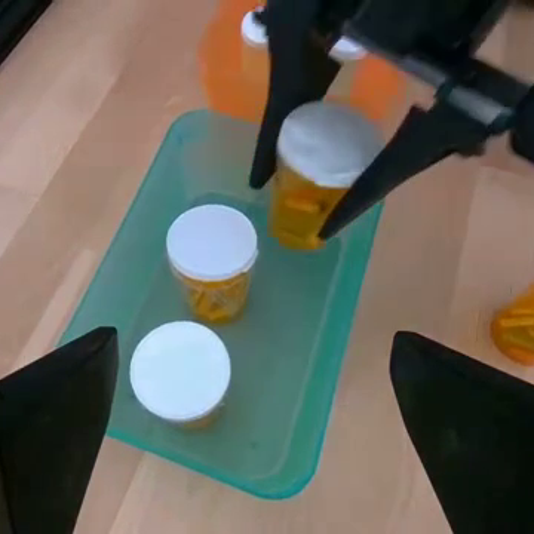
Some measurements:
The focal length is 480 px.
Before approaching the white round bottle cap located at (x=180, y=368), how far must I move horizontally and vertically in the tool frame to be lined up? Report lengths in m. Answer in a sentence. In the gripper's frame, pointing the fingers straight at the white round bottle cap located at (x=180, y=368) calls for a shift of 0.025 metres to the left and 0.059 metres down.
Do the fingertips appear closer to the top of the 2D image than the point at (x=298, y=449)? Yes.
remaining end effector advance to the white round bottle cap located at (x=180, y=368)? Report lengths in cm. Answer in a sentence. In the gripper's forward direction, the gap from the tips to the white round bottle cap located at (x=180, y=368) measures 9.2 centimetres.
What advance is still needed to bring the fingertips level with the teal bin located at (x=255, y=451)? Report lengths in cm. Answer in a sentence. The remaining forward travel before the fingers are even with the teal bin located at (x=255, y=451) is 11.8 centimetres.
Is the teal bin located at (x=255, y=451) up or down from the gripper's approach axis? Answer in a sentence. In the gripper's own frame, the vertical direction toward the teal bin located at (x=255, y=451) is down.
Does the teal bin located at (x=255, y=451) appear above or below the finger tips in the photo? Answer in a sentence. In the photo, the teal bin located at (x=255, y=451) is below the finger tips.
